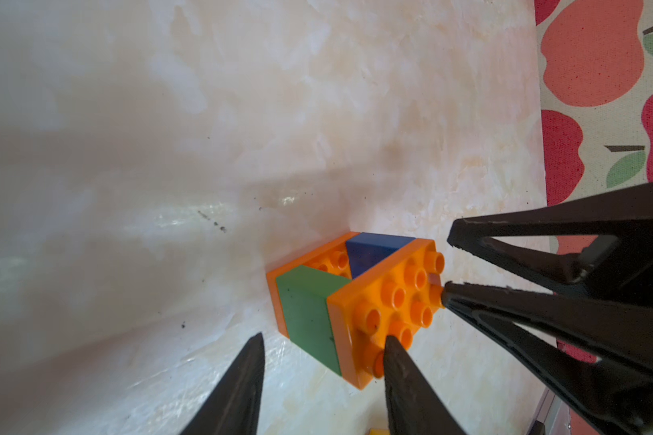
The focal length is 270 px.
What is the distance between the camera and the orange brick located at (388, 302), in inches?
Looks like 4.1 inches.

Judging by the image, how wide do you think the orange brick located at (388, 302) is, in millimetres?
Somewhere near 33 millimetres.

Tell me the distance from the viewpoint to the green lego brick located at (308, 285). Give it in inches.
Roughly 4.5 inches from the viewpoint.

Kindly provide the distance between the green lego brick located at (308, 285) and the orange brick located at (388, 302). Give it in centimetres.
About 3.3 centimetres apart.

